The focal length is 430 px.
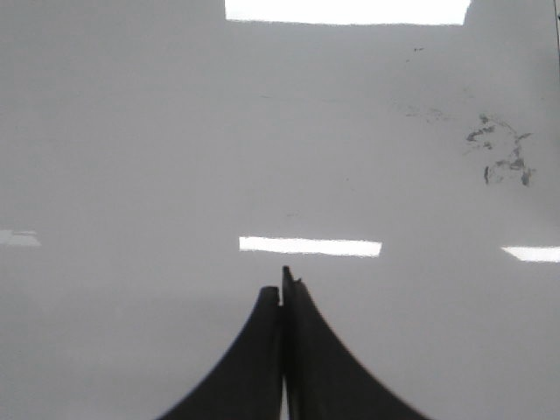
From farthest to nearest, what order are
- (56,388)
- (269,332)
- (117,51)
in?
(117,51), (56,388), (269,332)

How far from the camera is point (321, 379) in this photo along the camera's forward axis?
0.235ft

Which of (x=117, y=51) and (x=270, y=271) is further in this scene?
(x=117, y=51)

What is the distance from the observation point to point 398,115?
0.35 m

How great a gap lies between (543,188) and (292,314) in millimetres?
328

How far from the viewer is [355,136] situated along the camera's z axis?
1.154ft

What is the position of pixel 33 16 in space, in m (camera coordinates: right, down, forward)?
(-0.204, -0.154, 0.364)

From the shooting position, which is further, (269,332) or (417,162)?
(417,162)

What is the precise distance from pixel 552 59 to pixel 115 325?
0.41 meters

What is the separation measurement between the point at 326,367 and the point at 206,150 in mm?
289

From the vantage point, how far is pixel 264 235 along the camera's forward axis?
337 millimetres

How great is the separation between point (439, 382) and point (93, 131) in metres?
0.33

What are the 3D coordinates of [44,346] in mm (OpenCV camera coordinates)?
(-173, 108, 322)

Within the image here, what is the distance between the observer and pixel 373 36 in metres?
0.37

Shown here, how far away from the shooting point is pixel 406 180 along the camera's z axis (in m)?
0.35

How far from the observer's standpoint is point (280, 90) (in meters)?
0.36

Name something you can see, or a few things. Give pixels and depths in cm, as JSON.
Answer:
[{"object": "board", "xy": [132, 131], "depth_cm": 34.9}]

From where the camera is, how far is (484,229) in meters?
0.34
